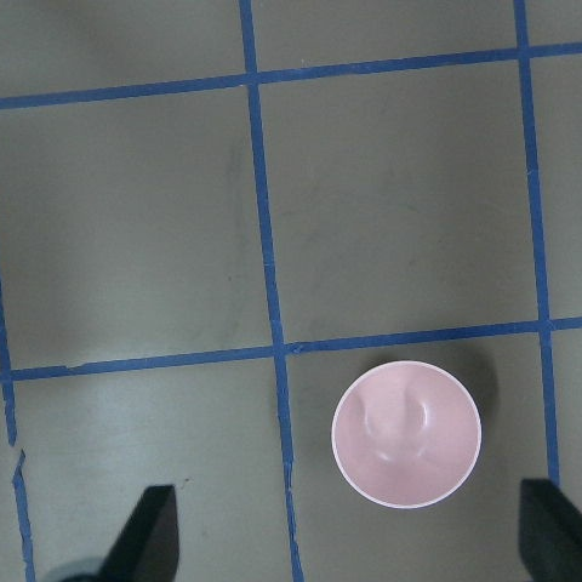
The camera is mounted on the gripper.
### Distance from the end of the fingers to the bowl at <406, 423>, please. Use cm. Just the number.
34.9

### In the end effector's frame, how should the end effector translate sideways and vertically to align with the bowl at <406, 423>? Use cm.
7.6 to the right / 9.2 down

